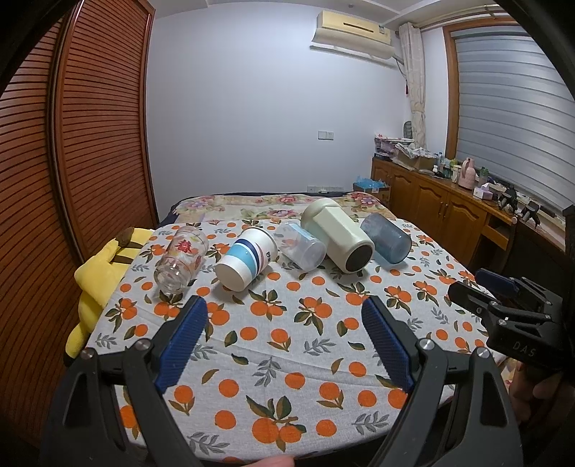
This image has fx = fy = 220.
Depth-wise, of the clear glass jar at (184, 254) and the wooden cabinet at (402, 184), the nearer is the clear glass jar.
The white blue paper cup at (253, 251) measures 2.2 inches across.
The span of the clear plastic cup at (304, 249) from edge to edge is 2.1 inches.
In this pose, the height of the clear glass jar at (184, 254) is 2.4 inches.
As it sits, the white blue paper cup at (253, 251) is 2.5 inches tall.
